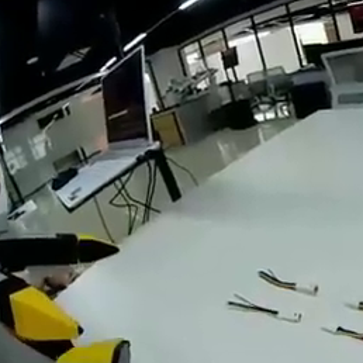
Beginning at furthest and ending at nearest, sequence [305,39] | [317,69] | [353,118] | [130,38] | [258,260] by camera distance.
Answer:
[130,38] → [305,39] → [317,69] → [353,118] → [258,260]

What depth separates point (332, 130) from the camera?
0.841 metres

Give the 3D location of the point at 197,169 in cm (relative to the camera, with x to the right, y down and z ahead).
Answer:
(20.0, -14.8, 371.9)

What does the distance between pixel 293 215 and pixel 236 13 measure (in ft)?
20.407

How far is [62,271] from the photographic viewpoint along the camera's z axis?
0.275 metres

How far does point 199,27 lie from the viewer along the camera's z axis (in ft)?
19.666

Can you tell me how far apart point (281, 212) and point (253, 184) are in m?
0.170

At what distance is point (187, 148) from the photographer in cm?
511.9

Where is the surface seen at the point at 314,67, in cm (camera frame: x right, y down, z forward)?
(195.1, -185.6, 410.6)

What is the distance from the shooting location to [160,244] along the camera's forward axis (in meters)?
0.582

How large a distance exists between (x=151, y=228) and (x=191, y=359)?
402 millimetres

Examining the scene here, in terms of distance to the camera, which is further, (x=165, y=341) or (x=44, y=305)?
(x=165, y=341)

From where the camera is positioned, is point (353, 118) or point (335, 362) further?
point (353, 118)

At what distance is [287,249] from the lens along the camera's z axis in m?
0.398

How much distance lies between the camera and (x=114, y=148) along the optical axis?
914mm

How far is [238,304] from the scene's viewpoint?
0.340 meters

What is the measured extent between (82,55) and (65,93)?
2.954 ft

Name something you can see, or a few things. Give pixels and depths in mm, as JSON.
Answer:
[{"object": "stand", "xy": [110, 169], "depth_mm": 719}]
